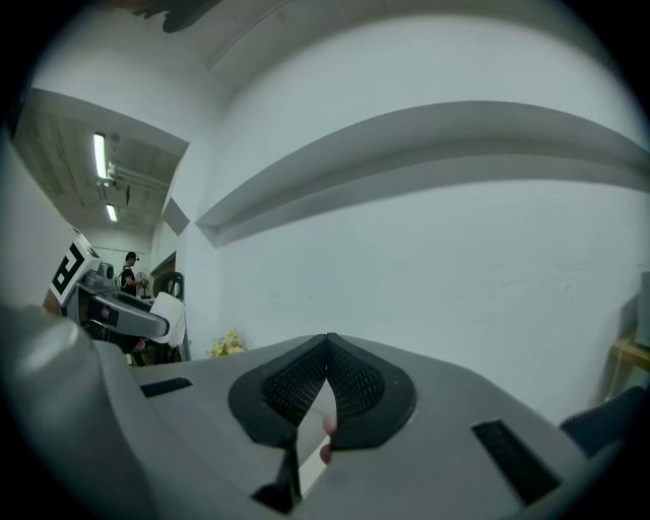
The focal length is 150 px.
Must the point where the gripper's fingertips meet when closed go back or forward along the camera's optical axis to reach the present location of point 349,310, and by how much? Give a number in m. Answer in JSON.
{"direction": "forward", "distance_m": 0.332}

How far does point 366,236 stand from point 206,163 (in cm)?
118.3

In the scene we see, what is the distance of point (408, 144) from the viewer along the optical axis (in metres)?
0.364

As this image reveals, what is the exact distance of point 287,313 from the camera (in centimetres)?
54.6

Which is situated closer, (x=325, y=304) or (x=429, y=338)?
(x=429, y=338)

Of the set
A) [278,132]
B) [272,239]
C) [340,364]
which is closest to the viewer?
[340,364]

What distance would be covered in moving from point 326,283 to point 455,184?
484 millimetres

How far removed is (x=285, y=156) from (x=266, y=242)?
35.5 centimetres

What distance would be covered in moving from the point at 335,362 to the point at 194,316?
1.020 meters

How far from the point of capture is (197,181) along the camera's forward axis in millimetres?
762

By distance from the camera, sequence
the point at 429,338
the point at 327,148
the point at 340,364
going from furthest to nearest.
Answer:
the point at 327,148 → the point at 429,338 → the point at 340,364

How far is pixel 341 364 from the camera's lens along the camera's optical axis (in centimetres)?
8.6

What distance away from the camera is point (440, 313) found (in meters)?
0.325

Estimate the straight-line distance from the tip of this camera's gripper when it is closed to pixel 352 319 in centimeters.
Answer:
35.8

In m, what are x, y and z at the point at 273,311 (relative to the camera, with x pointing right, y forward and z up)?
(-0.212, 0.582, -0.208)

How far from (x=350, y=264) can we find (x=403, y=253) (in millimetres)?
153

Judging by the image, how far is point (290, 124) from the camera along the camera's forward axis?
42.0 cm

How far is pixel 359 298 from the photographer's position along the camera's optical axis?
430 millimetres

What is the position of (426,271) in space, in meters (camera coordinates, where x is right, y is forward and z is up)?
(0.255, 0.354, -0.031)

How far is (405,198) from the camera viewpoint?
1.285 ft

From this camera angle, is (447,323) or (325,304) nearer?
(447,323)

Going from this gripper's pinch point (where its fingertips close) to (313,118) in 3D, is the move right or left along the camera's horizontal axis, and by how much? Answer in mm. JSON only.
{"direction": "left", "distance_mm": 34}

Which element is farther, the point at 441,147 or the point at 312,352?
the point at 441,147

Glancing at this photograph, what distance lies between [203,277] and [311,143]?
92.9 cm

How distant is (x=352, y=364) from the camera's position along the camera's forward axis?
3.05 inches

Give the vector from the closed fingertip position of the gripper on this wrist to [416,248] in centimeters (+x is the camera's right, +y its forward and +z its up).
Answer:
(24.5, 26.3, 8.3)

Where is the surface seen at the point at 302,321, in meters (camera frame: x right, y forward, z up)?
(-0.085, 0.514, -0.218)
